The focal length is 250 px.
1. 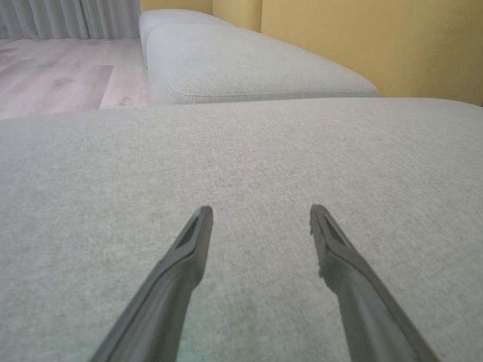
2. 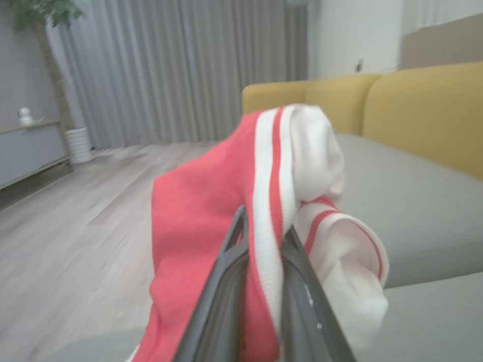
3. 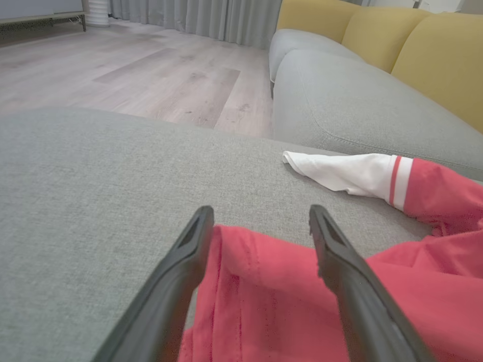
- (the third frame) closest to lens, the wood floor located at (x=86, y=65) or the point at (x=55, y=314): point at (x=55, y=314)
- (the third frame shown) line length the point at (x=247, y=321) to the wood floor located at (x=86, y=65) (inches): 76.8
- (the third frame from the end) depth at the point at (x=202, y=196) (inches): 6.5
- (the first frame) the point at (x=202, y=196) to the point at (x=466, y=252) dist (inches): 6.5
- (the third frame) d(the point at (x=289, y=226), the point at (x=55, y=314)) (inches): 5.9
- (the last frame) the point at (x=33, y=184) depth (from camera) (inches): 7.9
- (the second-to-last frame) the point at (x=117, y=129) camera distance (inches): 138.1
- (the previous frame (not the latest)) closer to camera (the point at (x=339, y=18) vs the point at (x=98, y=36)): point at (x=339, y=18)
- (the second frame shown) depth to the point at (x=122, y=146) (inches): 141.0
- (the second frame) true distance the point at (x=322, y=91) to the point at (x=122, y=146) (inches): 109.8
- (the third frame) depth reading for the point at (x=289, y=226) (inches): 7.5
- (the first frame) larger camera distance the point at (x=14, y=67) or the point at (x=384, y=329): point at (x=14, y=67)
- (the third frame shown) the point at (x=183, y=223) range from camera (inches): 7.2
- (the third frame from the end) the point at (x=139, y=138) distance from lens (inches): 9.1
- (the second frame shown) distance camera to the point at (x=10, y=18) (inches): 92.1
